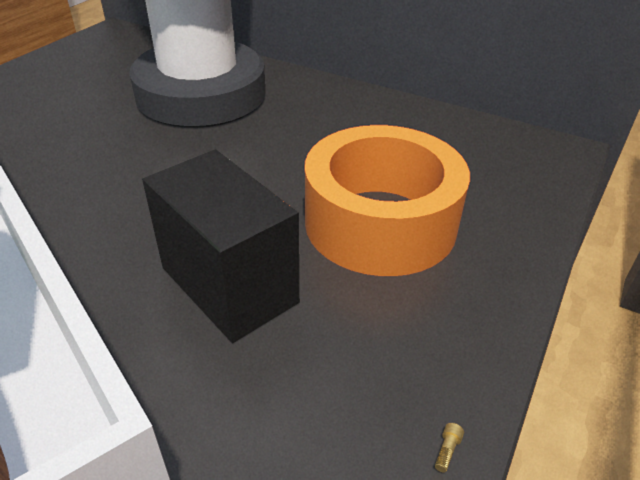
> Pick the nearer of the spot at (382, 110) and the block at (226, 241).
The block at (226, 241)
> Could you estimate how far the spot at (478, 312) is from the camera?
34.5 centimetres
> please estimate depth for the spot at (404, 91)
56.2 centimetres
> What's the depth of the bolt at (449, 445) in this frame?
27.1 centimetres
